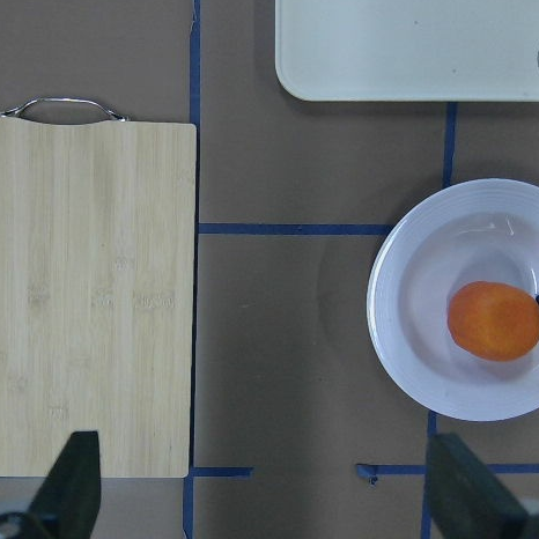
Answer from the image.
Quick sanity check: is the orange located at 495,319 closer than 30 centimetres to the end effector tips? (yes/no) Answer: No
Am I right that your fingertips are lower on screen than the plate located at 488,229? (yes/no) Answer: Yes
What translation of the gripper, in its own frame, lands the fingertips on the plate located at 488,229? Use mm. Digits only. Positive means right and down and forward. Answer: [242, -50, 348]
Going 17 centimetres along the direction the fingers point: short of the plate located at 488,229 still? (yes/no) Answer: Yes
